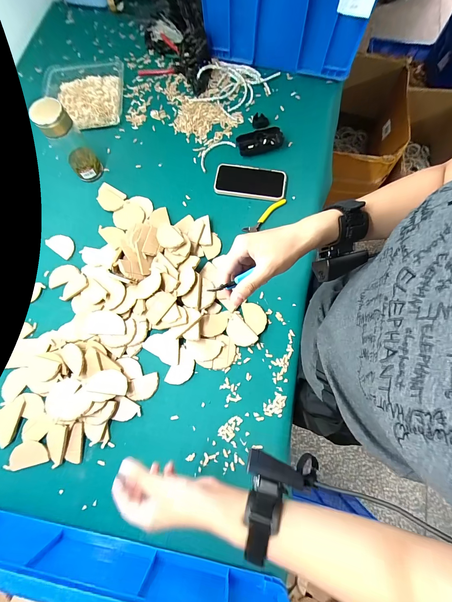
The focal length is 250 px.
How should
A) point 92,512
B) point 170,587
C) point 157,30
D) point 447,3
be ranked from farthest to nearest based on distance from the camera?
point 447,3
point 157,30
point 92,512
point 170,587

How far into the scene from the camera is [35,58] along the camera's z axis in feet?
2.352

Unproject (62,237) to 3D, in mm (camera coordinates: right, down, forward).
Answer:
(-376, -147, 571)

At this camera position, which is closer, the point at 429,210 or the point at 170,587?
the point at 429,210

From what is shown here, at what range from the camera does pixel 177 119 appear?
64.3 centimetres

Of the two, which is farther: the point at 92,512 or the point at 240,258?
the point at 92,512

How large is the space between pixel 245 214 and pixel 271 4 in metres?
0.532

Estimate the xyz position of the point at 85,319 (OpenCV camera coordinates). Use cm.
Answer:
(-28.1, 3.7, 49.9)

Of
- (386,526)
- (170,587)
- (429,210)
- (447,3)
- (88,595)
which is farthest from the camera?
(447,3)

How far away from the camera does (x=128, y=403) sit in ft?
1.543

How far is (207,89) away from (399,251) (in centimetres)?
72.6

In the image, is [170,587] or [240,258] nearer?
[240,258]

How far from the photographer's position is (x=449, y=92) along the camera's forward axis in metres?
1.062

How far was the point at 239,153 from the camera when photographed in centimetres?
60.0

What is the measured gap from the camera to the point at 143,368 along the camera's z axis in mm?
491

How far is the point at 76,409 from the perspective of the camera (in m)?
0.436

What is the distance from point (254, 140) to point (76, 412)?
0.693 meters

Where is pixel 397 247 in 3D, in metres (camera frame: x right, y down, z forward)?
(0.139, -0.043, 0.201)

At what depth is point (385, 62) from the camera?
1.032 m

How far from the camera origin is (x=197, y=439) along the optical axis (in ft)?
1.497

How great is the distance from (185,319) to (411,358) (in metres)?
0.370

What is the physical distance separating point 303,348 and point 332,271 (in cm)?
13.6

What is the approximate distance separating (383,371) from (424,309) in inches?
2.08
